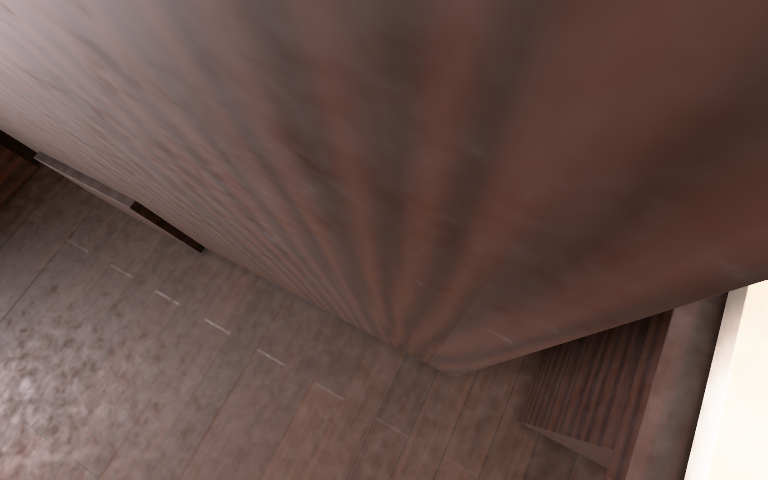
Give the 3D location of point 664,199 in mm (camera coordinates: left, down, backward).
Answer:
(-100, -14, -140)

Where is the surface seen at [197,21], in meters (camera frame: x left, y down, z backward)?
(0.087, -0.102, -0.183)

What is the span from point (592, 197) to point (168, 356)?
171.6cm

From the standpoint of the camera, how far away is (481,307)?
0.388 m

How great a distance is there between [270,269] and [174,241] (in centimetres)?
82.7

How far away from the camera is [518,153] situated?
0.156 metres

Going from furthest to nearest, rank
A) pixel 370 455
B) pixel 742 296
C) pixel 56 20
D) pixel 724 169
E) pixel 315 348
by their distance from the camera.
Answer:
pixel 315 348
pixel 370 455
pixel 742 296
pixel 56 20
pixel 724 169

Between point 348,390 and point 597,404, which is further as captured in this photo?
point 348,390

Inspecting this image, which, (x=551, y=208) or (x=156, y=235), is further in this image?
(x=156, y=235)

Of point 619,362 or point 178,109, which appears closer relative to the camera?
point 178,109

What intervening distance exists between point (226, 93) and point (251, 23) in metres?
0.082

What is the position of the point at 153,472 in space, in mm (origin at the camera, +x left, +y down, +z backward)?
(814, 821, -1384)

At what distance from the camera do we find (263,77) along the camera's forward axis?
0.652 ft

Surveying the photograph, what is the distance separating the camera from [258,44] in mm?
176

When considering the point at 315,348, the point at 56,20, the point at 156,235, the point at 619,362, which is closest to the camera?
the point at 56,20

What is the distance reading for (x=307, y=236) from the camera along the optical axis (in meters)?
0.486

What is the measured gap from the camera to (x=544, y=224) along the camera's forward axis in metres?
0.194

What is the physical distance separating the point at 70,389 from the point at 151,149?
1.549 meters

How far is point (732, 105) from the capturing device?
10.0 cm

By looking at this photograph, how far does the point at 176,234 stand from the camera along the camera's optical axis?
1492 mm

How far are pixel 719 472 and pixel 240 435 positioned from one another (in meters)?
1.371

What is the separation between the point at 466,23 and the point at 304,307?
4.970 feet

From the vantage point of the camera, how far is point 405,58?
140 millimetres
